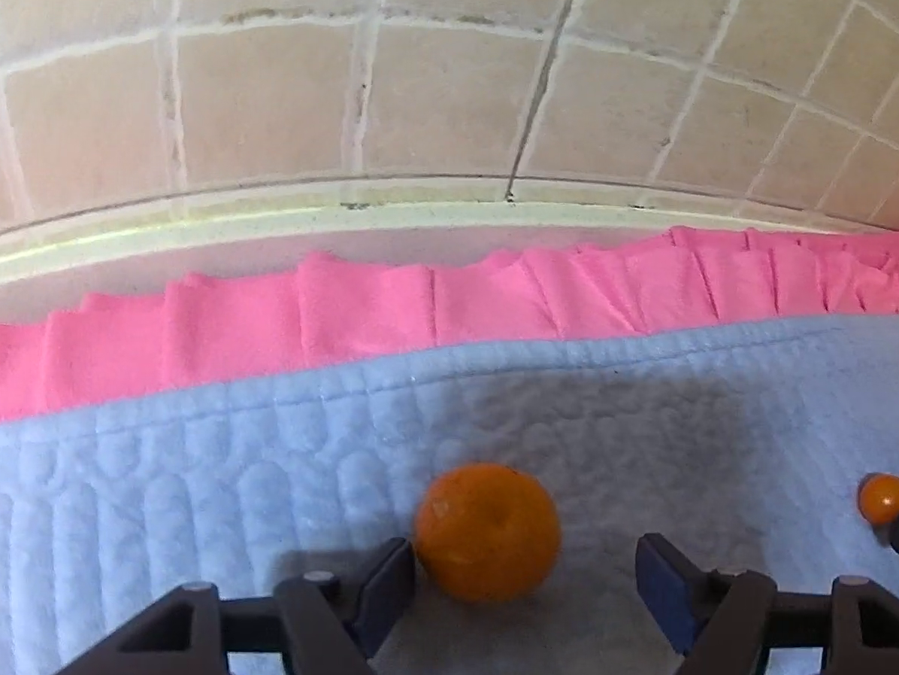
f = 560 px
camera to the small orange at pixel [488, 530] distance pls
~14.1 cm
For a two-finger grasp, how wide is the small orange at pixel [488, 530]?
~3.9 cm
